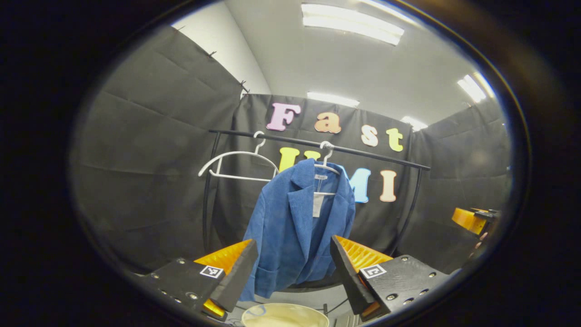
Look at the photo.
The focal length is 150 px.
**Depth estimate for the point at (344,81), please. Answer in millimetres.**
roughly 2306 millimetres

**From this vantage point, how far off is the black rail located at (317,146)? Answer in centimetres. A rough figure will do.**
roughly 51 centimetres

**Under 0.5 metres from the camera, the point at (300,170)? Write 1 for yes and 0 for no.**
1

